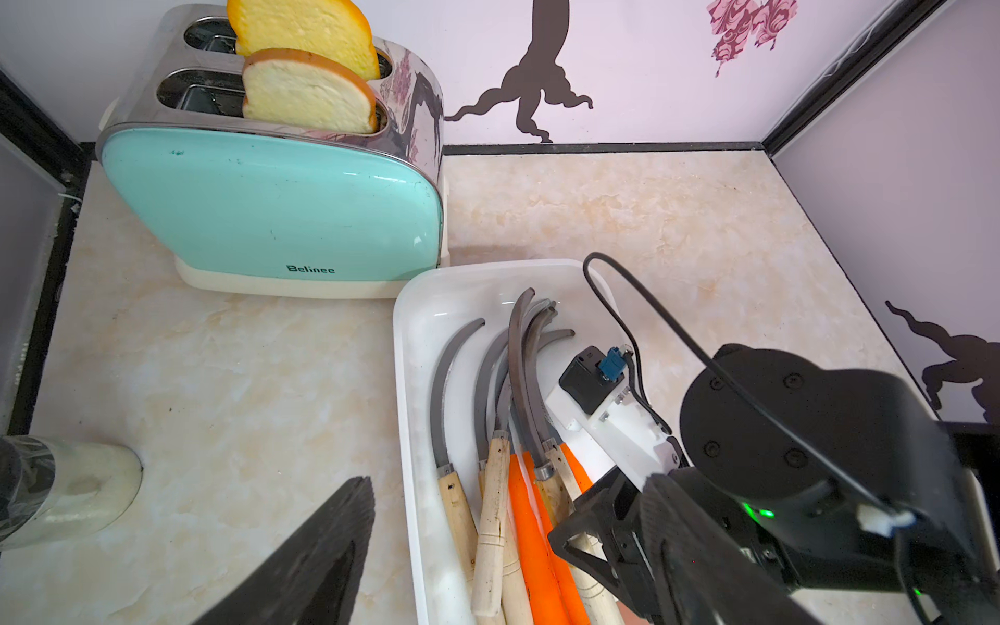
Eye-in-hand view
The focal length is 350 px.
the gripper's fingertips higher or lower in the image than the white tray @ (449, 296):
lower
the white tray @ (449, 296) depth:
399 millimeters
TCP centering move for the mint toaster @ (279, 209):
177 millimeters left / 22 millimeters up
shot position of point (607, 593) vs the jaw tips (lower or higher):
lower
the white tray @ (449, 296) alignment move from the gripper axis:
61 millimeters left / 90 millimeters down
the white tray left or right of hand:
left
